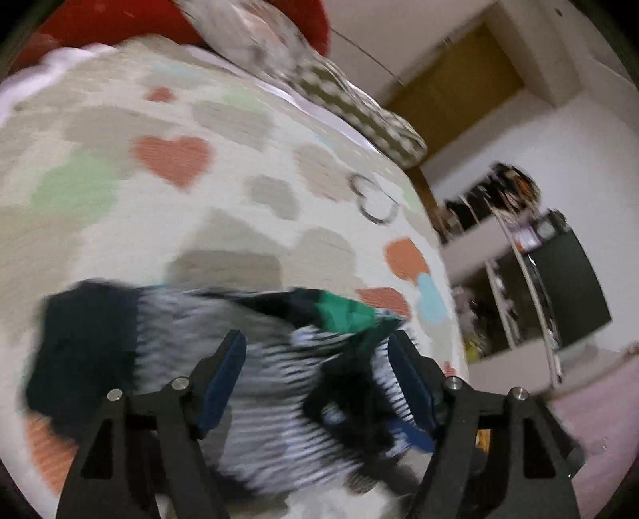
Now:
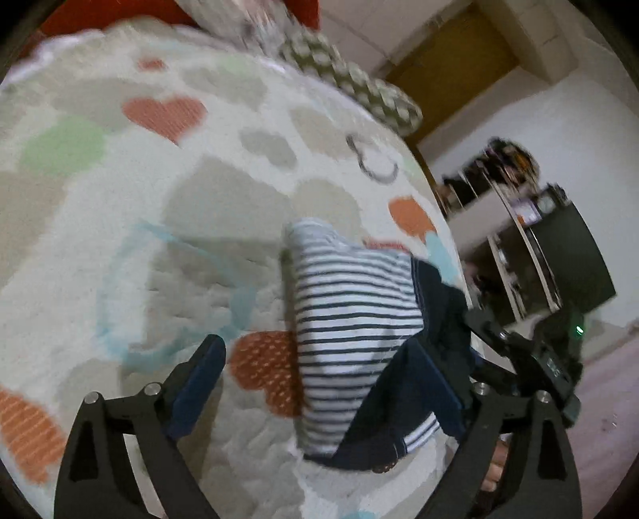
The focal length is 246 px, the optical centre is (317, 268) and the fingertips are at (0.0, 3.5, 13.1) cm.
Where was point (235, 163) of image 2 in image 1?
[239, 214]
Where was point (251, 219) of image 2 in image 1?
[252, 276]
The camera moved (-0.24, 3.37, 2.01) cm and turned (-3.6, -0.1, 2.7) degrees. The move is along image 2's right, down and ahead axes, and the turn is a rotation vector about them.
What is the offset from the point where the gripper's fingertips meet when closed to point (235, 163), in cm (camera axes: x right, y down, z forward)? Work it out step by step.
Same point in image 1: (239, 214)
Lens distortion: too large to triangulate
Estimated depth ≈ 19.9 cm
Right of the camera ≈ -7.3 cm
Down from the camera ≈ -9.5 cm
From the fingertips = (right, down, depth) - fingertips = (-7.3, -9.5, 19.9) - (0.0, 3.5, 13.1) = (-7.3, -13.0, 6.8) cm
Is that point where the fingertips would close? no
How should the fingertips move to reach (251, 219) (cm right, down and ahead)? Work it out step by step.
Same point in image 1: (252, 276)
Lens distortion: small
Corrected for the turn = (252, 276) rotated by (3.6, 0.1, -2.7) degrees = (253, 264)
Parallax in y = 264 - 219 = 45 px
Pixels from centre = 264 - 268 = -4 px
Depth = (focal length * move down - pixels from centre * move ahead) / parallax = (246 * 3.37 - (-4) * 2.01) / 45 = (829.02 - (-8.04)) / 45 = 837.06 / 45 = 18.6 cm
Right of the camera ≈ -5.2 cm
Down from the camera ≈ -3.8 cm
From the fingertips = (right, down, depth) - fingertips = (-5.2, -3.8, 18.6) - (0.0, 3.5, 13.1) = (-5.2, -7.3, 5.5) cm
Is that point where the fingertips would close? no
